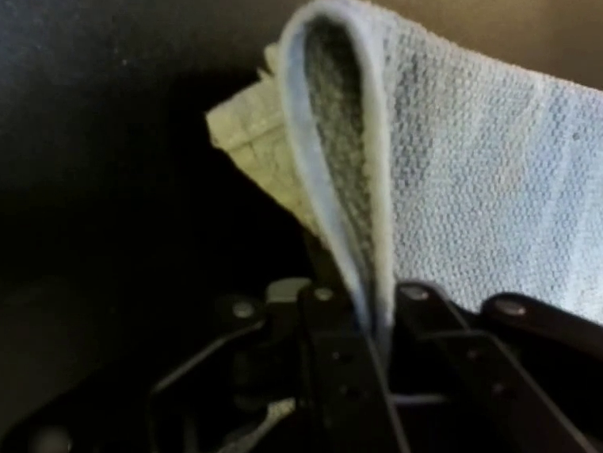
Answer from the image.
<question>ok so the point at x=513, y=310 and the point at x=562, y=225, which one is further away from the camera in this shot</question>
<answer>The point at x=562, y=225</answer>
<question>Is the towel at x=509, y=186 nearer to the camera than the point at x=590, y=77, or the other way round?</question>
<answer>The towel at x=509, y=186</answer>
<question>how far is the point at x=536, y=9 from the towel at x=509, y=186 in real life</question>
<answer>About 92 mm</answer>
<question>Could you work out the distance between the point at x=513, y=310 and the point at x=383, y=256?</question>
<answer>About 29 mm</answer>
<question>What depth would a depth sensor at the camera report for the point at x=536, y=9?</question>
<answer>About 287 mm</answer>
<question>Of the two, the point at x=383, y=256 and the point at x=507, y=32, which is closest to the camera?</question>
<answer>The point at x=383, y=256</answer>
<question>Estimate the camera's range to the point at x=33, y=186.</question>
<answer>About 143 mm</answer>
